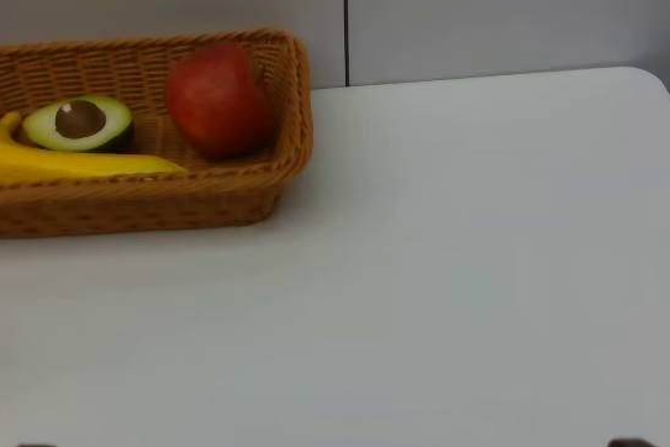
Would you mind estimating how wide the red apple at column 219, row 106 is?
6.6 cm.
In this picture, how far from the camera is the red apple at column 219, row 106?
53.1 cm.
